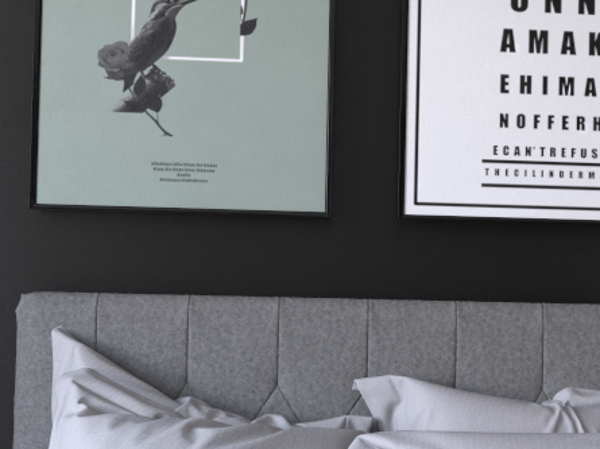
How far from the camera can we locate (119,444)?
2612mm

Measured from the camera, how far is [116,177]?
10.6 ft

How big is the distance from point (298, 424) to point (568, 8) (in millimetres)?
1351

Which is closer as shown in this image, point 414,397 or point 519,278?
point 414,397

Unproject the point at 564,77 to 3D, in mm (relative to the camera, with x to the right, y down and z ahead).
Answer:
(723, -403, 3250)

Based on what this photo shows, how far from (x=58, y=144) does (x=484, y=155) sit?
1.13 metres

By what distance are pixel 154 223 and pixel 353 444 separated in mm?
904

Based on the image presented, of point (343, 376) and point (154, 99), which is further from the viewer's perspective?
point (154, 99)

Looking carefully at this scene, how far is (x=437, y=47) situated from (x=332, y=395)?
99 cm

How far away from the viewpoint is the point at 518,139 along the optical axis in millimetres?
3235

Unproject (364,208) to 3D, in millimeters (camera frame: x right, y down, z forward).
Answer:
(178, -44, 3272)

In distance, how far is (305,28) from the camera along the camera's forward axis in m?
3.27

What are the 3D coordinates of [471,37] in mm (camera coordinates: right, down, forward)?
(467, -509, 3262)

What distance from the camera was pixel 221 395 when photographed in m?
3.05

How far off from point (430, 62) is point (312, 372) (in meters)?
0.90

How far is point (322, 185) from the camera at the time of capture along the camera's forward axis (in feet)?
10.6

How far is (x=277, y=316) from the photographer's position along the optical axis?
3088 millimetres

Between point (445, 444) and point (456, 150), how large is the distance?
922mm

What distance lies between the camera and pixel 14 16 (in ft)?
10.9

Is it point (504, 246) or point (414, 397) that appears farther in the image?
point (504, 246)

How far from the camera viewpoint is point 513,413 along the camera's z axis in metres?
2.87
